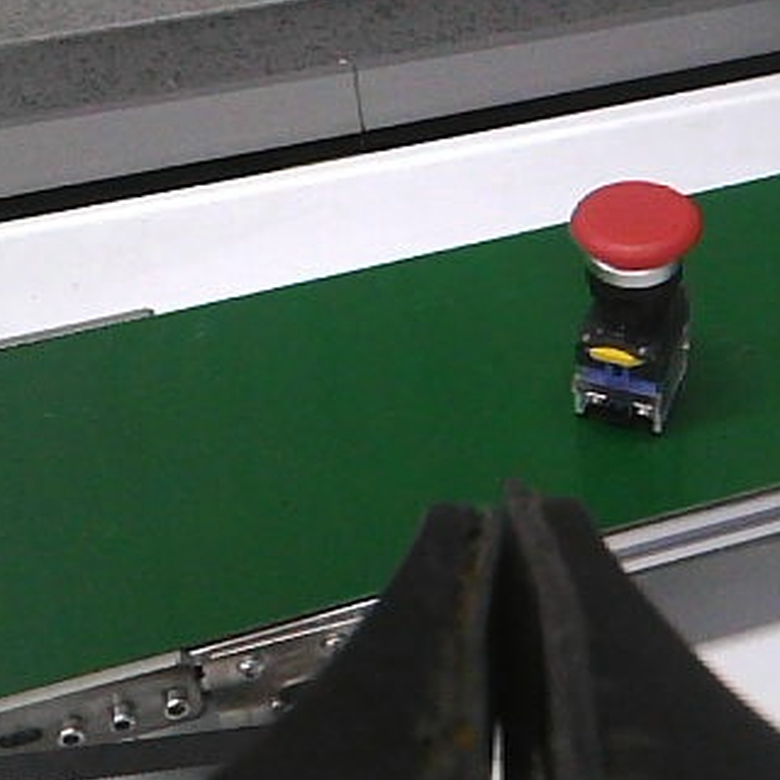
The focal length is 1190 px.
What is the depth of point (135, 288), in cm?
56.7
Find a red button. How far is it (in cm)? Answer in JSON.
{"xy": [637, 225], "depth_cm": 33.4}
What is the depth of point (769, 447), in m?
0.379
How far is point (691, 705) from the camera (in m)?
0.079
